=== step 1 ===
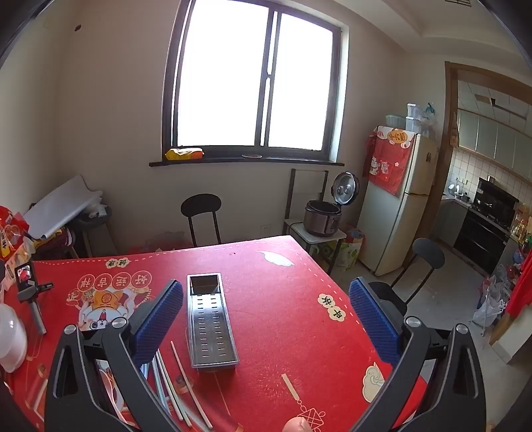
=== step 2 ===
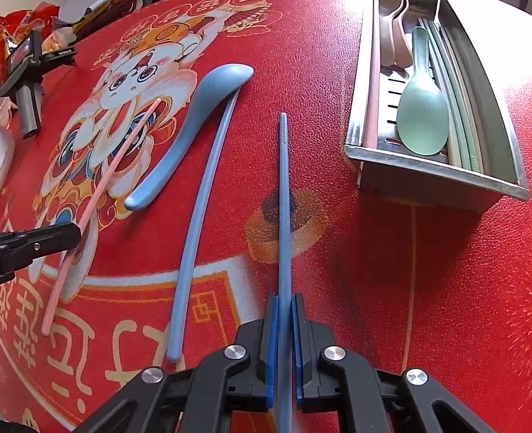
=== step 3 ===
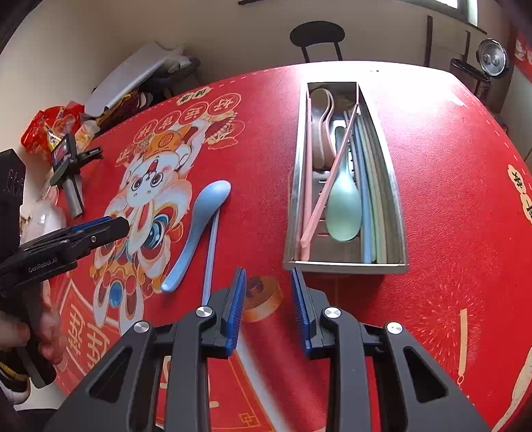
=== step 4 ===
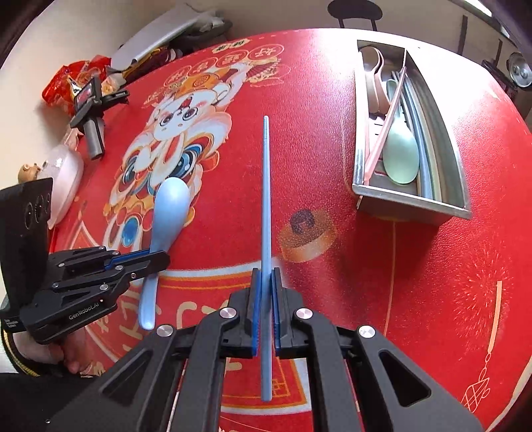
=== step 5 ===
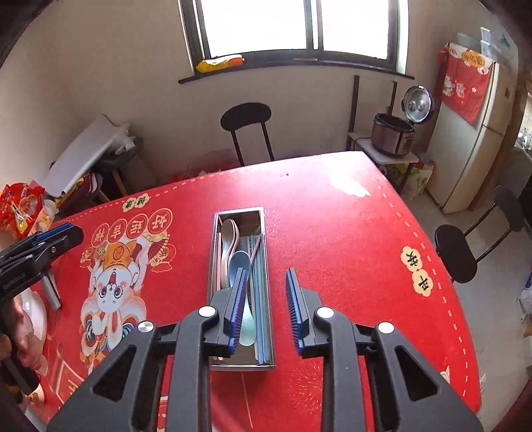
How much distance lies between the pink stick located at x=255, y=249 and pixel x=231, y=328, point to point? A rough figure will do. 0.3 meters
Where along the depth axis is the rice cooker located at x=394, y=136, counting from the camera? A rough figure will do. 0.9 meters
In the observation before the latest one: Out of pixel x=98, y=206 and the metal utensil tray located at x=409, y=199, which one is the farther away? Pixel x=98, y=206
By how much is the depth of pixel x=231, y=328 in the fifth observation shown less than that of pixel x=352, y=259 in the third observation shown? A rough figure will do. 0.1 meters
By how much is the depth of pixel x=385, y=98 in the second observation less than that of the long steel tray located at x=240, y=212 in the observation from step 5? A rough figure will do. 0.2 meters
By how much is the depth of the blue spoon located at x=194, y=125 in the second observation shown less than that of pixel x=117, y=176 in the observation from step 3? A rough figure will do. 0.2 meters
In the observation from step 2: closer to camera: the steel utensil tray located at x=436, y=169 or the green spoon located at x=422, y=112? The steel utensil tray
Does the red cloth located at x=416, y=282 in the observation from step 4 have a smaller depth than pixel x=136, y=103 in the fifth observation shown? Yes
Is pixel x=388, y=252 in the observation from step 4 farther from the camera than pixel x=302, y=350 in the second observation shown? Yes
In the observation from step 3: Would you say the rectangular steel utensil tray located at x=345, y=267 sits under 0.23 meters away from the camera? Yes
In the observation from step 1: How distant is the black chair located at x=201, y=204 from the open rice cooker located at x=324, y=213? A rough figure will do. 0.8 meters
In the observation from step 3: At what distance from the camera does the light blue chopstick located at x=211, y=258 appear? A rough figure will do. 0.2 meters
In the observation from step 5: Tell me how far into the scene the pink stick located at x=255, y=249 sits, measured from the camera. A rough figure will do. 0.4 meters
